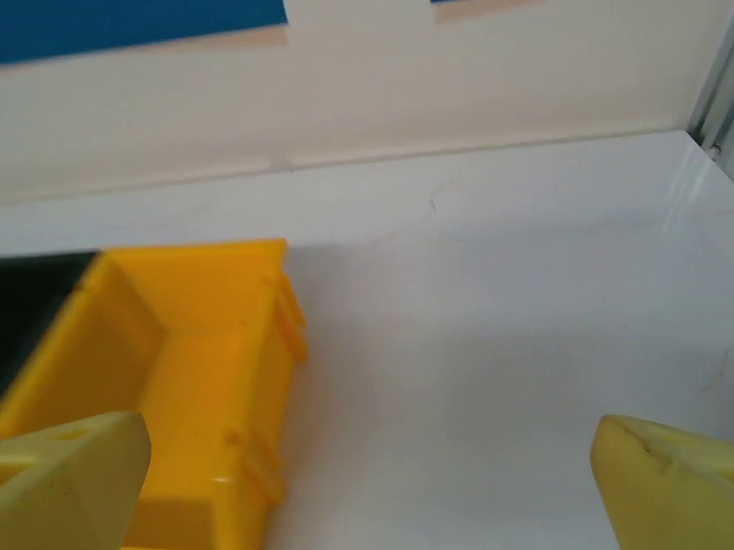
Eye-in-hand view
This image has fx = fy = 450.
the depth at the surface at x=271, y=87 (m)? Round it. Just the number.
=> 0.43
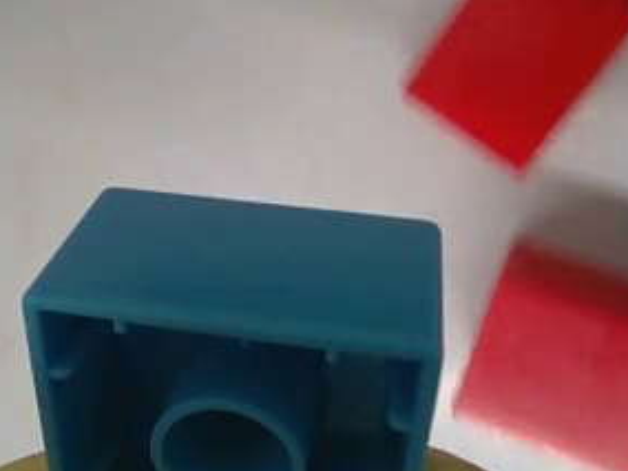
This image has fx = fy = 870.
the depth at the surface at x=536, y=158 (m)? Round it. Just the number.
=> 0.18
